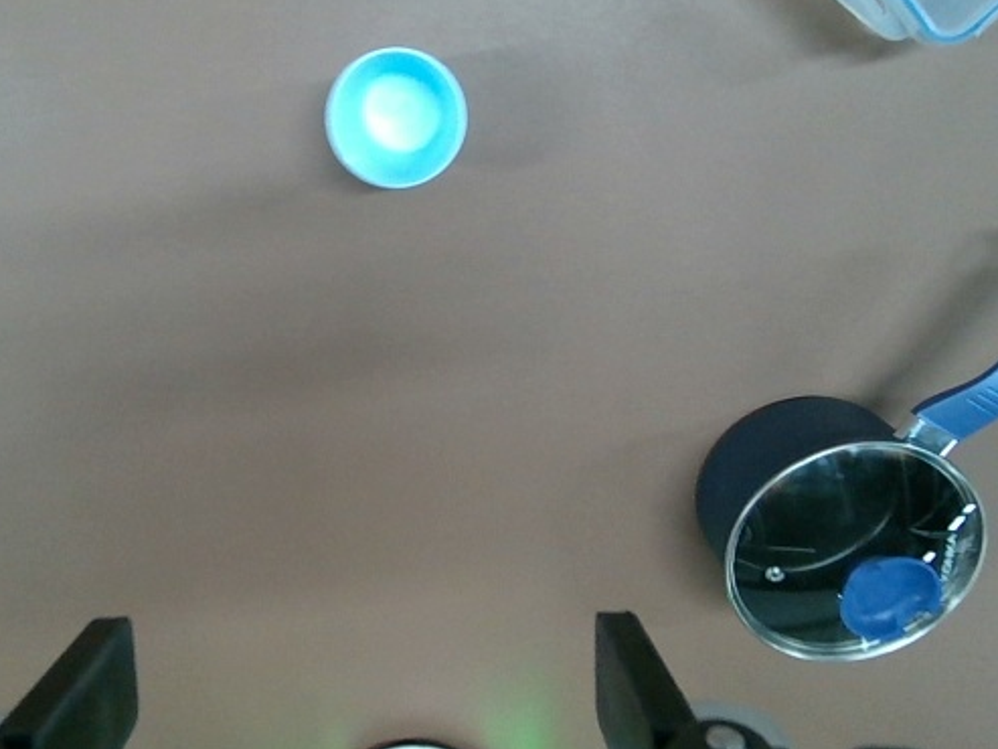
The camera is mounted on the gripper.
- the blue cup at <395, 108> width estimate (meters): 0.08
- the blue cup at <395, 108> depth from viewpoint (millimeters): 493
